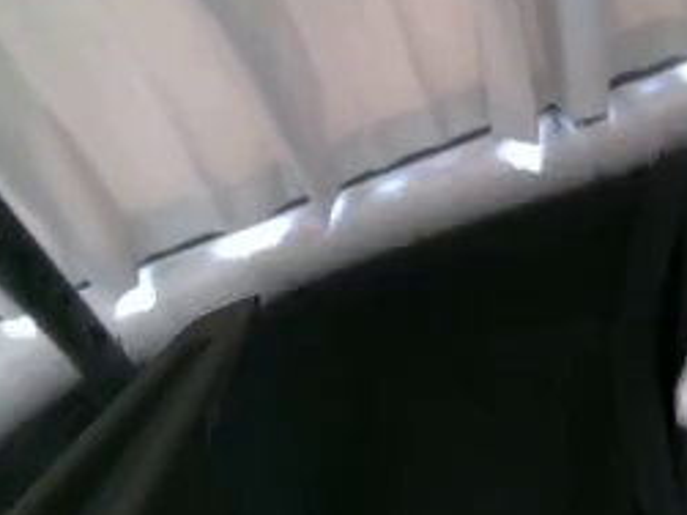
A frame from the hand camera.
Input: Give the depth of the spot at pixel (253, 97) relative to the camera. [feet]
Output: 4.8 ft.
Input: Compute the depth of the spot at pixel (425, 26) in camera coordinates. [feet]
Output: 4.8 ft.
Input: Which sits in front relative to the camera, the spot at pixel (165, 91) or the spot at pixel (130, 330)?
Output: The spot at pixel (165, 91).
Input: I'm trying to figure out if the spot at pixel (4, 69) or the spot at pixel (165, 223) is closer to the camera. Which?
Output: The spot at pixel (4, 69).
Input: How far does the camera sit from the spot at pixel (253, 135)? [feet]
Output: 5.0 ft.
